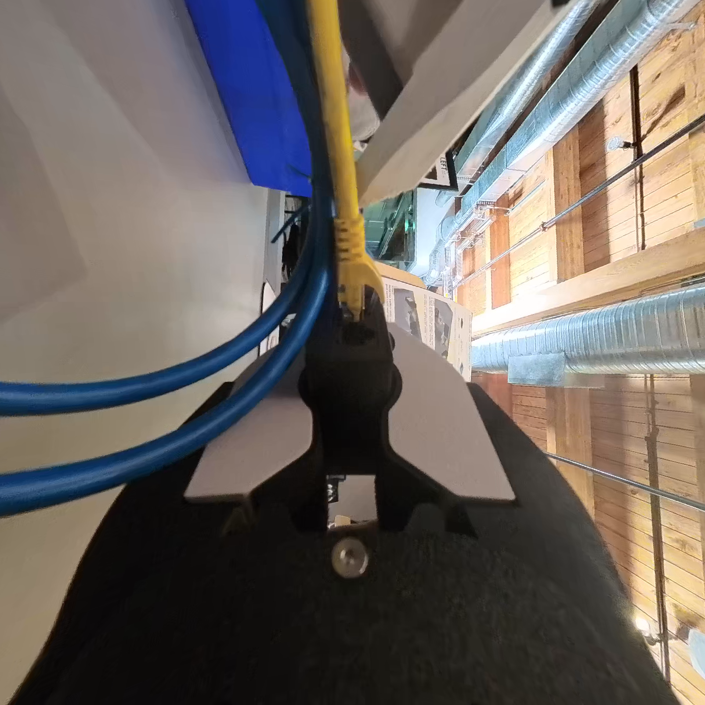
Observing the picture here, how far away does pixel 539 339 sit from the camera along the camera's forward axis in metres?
2.54

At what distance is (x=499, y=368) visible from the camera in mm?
3167

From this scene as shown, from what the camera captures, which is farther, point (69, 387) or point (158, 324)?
point (158, 324)

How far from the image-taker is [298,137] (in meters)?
0.30

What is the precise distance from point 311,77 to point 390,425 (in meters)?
0.09

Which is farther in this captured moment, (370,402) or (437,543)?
(370,402)

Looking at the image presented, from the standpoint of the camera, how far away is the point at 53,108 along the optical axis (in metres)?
0.11

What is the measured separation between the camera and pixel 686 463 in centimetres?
219.1

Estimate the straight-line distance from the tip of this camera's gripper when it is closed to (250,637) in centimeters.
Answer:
11.4

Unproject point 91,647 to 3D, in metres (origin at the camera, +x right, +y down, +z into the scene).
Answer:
(-0.036, 0.040, 0.040)

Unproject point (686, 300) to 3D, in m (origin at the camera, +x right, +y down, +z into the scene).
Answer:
(1.721, -0.268, 1.526)

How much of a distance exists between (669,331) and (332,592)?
7.503 ft

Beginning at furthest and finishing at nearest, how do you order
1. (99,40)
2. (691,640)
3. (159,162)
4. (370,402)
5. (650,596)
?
(650,596) > (691,640) > (159,162) > (99,40) > (370,402)

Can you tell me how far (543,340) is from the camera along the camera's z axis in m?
2.48

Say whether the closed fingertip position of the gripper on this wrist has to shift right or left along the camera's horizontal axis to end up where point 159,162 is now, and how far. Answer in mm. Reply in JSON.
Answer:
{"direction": "left", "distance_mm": 117}

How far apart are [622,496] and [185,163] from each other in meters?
3.79

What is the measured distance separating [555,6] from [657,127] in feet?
12.83

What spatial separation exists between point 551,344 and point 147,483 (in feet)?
9.42

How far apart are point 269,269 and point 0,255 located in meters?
0.45

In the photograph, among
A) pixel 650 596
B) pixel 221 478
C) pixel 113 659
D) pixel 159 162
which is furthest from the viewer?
pixel 650 596

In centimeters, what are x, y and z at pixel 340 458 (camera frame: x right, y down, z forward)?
(-0.4, 3.4, 9.4)

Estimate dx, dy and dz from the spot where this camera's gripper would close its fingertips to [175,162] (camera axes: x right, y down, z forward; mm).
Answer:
(-119, -119, 57)

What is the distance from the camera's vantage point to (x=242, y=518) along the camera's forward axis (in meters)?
0.06

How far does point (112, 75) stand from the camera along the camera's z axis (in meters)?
0.14

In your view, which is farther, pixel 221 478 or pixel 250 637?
pixel 221 478

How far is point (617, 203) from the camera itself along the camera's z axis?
278.5cm

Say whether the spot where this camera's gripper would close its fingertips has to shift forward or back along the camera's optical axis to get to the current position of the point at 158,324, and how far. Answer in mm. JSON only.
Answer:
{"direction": "forward", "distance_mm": 42}
